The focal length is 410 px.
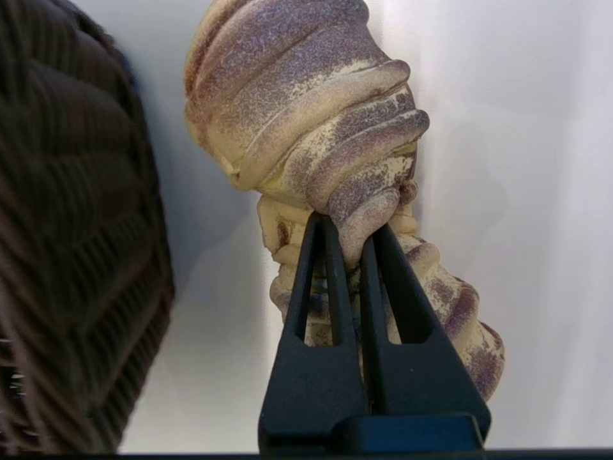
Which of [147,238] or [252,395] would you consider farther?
[252,395]

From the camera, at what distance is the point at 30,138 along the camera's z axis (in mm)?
95

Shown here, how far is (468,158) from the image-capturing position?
0.15 m

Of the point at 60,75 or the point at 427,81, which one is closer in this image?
the point at 60,75

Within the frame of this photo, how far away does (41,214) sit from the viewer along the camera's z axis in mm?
96

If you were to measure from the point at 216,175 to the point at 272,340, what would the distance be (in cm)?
8.0

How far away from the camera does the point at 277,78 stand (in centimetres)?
10.6

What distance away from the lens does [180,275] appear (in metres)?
0.20

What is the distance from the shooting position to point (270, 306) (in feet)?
0.62

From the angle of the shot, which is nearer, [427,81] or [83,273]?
[83,273]

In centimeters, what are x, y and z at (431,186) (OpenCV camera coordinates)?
(4.9, -1.7, 16.1)

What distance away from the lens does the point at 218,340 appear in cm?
20.0

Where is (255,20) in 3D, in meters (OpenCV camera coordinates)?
(-0.013, -0.053, 0.105)

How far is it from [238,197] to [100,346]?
0.08 meters

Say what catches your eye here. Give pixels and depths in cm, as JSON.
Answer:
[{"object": "long bread", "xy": [312, 121], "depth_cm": 10.4}]

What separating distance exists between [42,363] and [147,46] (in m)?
0.13

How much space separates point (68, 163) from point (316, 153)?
0.07 metres

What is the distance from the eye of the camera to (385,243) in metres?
0.10
